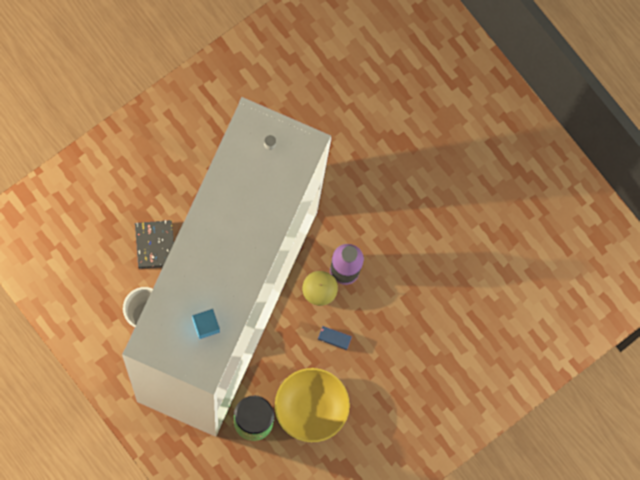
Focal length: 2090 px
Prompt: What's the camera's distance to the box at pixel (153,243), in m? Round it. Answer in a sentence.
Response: It's about 4.0 m away.

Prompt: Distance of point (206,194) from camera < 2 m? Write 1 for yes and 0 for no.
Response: 0

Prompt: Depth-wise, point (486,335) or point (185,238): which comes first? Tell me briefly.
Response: Closer: point (185,238)

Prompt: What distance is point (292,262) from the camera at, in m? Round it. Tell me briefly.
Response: 4.1 m from the camera.

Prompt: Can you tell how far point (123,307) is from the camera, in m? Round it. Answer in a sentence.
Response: The depth is 4.0 m.

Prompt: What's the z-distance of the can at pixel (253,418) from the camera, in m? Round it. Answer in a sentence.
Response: The depth is 3.9 m.

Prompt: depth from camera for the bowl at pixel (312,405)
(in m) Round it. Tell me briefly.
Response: Roughly 4.0 m.

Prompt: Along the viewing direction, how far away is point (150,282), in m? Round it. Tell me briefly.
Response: Estimated at 4.1 m.

